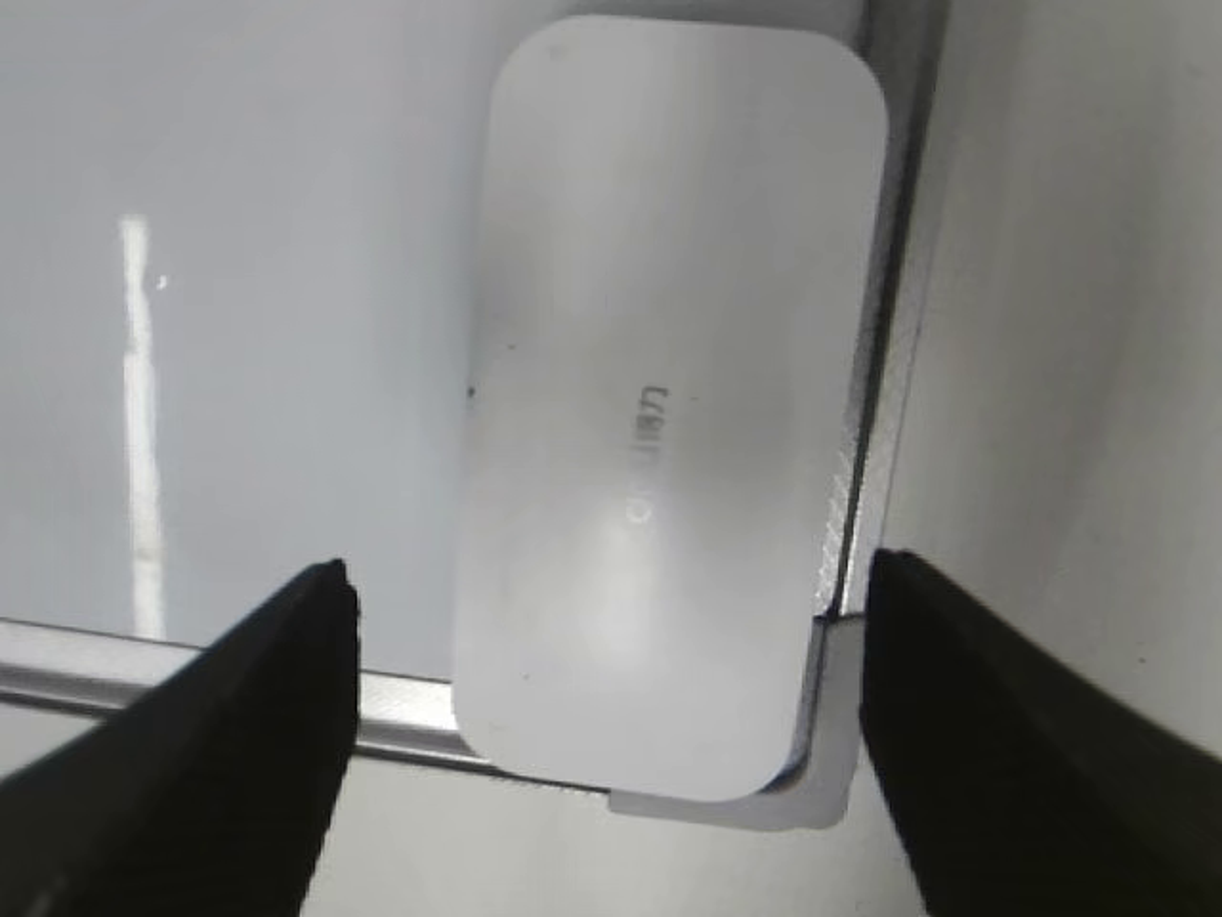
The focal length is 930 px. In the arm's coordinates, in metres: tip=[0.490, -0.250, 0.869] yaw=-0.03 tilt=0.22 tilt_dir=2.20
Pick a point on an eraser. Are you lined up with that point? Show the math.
Eraser: pixel (671, 402)
Spot straight below the gripper: (637, 498)
Error right in the picture ≈ 0.005 m
Error up in the picture ≈ 0.017 m
Picture right, in the arm's axes = (cos(yaw), sin(yaw)) = (cos(-0.03), sin(-0.03)) = (1.000, -0.030)
Picture up, in the arm's axes = (-sin(yaw), cos(yaw)) = (0.030, 1.000)
Move = error right * picture right + error up * picture up = 0.005 * (1.000, -0.030) + 0.017 * (0.030, 1.000) = (0.006, 0.017) m
Target = tip + move = (0.490, -0.250) + (0.006, 0.017) = (0.496, -0.233) m
Length of the move = sqrt(0.006^2 + 0.017^2) = 0.018 m
Lined up (within 0.02 m)? 0.018 < 0.02, so yes
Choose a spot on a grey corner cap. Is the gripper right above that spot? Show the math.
Grey corner cap: pixel (823, 784)
Spot straight below the gripper: (637, 498)
Error right in the picture ≈ 0.037 m
Error up in the picture ≈ -0.062 m
Picture right, in the arm's axes = (cos(yaw), sin(yaw)) = (cos(-0.03), sin(-0.03)) = (1.000, -0.030)
Picture up, in the arm's axes = (-sin(yaw), cos(yaw)) = (0.030, 1.000)
Move = error right * picture right + error up * picture up = 0.037 * (1.000, -0.030) + (-0.062) * (0.030, 1.000) = (0.035, -0.063) m
Target = tip + move = (0.490, -0.250) + (0.035, -0.063) = (0.525, -0.313) m
Length of the move = sqrt(0.035^2 + (-0.063)^2) = 0.072 m
Lined up (within 0.02 m)? 0.072 >= 0.02, so no
